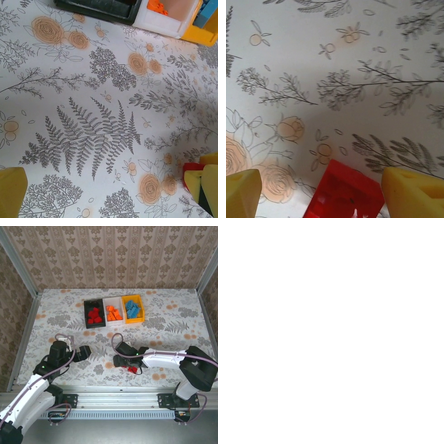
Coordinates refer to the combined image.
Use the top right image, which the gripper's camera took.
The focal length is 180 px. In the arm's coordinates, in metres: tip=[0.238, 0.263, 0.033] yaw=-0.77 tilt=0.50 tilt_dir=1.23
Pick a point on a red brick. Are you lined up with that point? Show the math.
Red brick: at (343, 193)
Going straight down, the gripper lands at: (321, 176)
Offset right in the picture ≈ 0.011 m
Offset up in the picture ≈ -0.006 m
Picture right, in the arm's axes = (cos(yaw), sin(yaw)) = (cos(-0.77), sin(-0.77)) = (0.718, -0.696)
Picture up, in the arm's axes = (-sin(yaw), cos(yaw)) = (0.696, 0.718)
Move = offset right · picture right + offset up · picture up = 0.011 · (0.718, -0.696) + (-0.006) · (0.696, 0.718) = (0.004, -0.012) m
Goal = tip + move = (0.238, 0.263) + (0.004, -0.012) = (0.242, 0.251) m
Length of the move = √(0.004² + (-0.012)²) = 0.013 m
Lined up (within 0.02 m)? 0.013 < 0.02, so yes
